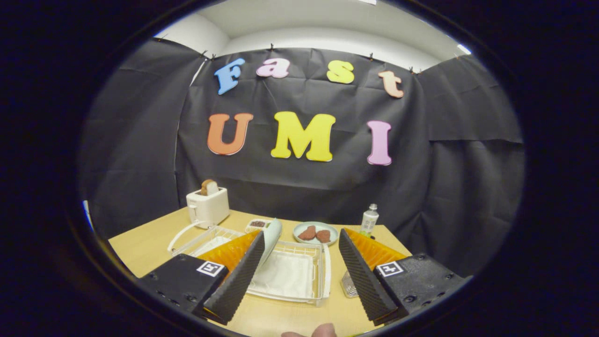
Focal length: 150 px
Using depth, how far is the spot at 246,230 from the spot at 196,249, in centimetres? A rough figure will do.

Around 26 centimetres.

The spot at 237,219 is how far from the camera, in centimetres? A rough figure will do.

That's 69 centimetres.

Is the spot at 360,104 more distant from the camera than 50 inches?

no

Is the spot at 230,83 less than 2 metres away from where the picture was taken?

yes

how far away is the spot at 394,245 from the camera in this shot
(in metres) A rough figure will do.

0.49 metres, roughly.

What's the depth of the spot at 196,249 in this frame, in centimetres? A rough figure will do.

Around 34 centimetres.

